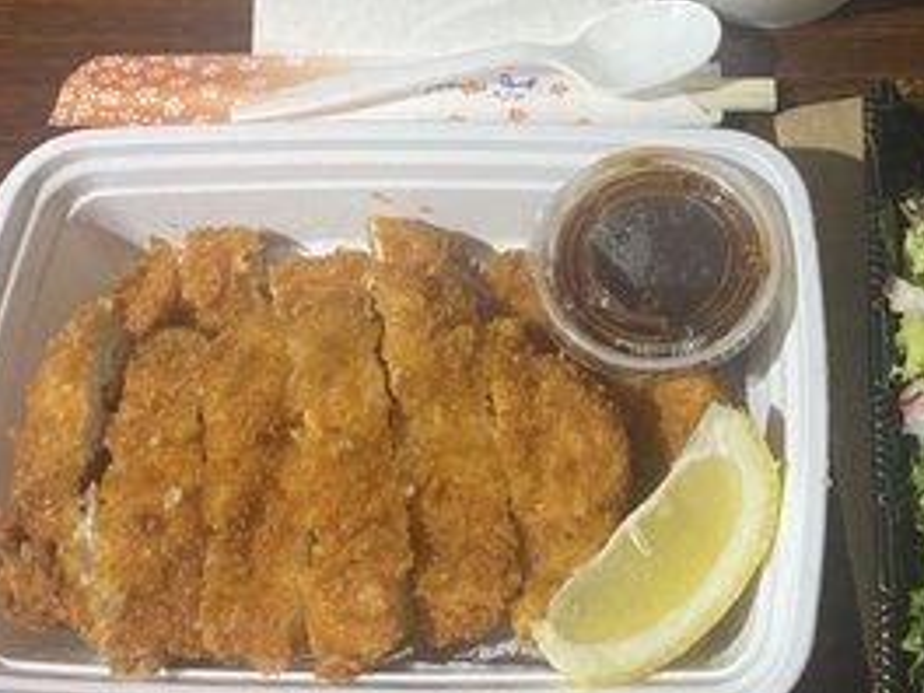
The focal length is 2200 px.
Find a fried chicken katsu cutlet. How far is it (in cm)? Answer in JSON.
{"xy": [320, 456], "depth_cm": 54.3}
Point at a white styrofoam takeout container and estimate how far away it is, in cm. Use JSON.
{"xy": [309, 208], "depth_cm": 58.9}
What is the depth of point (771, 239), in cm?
55.9
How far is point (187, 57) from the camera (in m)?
0.606
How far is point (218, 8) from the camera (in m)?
0.618
